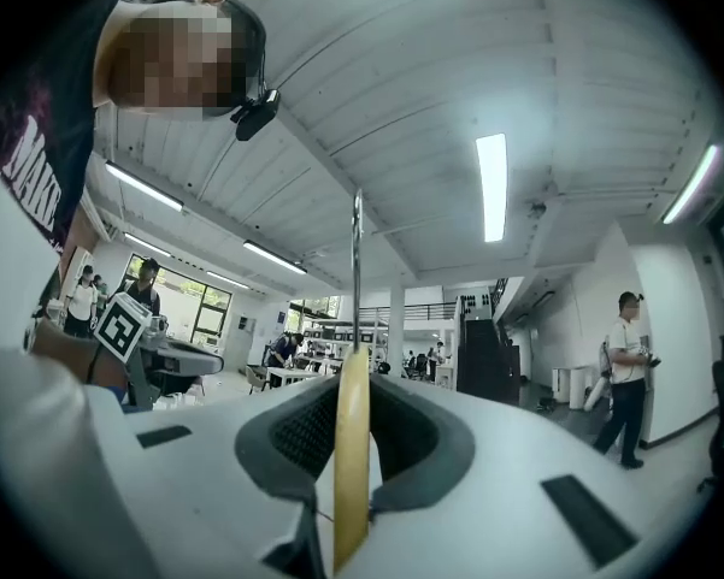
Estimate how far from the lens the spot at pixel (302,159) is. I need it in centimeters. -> 144.7 cm
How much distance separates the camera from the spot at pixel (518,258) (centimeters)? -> 248.2 cm
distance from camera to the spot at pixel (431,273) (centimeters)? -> 329.4 cm
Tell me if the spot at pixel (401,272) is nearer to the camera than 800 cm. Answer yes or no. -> Yes
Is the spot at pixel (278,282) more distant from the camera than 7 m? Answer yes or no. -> No
